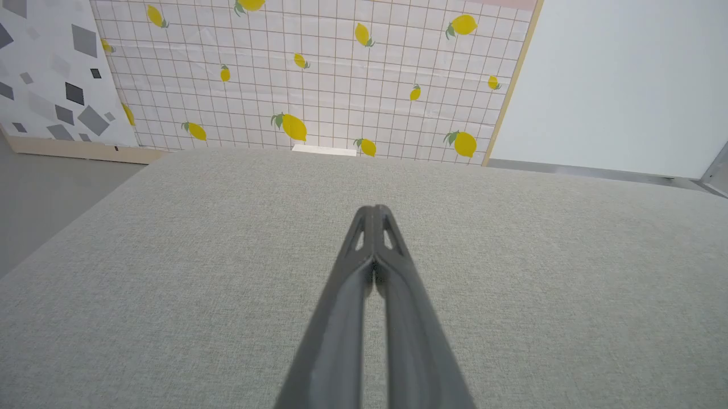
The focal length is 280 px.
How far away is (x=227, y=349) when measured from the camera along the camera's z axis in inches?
7.26

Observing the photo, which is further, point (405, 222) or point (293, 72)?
point (293, 72)

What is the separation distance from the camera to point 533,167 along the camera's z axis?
1.19 meters

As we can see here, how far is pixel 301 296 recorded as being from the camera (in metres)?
0.22

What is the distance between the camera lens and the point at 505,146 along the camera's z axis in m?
1.15

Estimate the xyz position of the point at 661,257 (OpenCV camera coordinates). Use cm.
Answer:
(33.3, 7.1, 29.1)

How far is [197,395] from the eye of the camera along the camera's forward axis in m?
0.16

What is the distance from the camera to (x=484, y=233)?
11.73 inches

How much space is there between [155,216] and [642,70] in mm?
1516

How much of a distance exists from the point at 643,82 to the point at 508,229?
1.23 metres

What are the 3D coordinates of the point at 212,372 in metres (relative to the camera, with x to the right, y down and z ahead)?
(-0.096, 0.115, 0.173)

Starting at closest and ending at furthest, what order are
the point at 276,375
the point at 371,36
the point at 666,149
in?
the point at 276,375
the point at 371,36
the point at 666,149

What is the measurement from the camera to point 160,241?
0.26 m

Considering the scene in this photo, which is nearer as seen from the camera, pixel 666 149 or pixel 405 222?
pixel 405 222

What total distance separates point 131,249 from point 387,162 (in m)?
0.33

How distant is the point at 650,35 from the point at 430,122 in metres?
0.85

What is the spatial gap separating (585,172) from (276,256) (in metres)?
1.43

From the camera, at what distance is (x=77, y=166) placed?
1.00 meters

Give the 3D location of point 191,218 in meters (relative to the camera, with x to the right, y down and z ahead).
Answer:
(-0.180, 0.026, 0.289)

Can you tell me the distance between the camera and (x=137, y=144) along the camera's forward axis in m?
0.98

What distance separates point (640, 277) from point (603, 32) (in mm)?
1066

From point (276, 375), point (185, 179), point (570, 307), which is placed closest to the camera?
point (276, 375)

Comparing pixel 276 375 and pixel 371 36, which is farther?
pixel 371 36
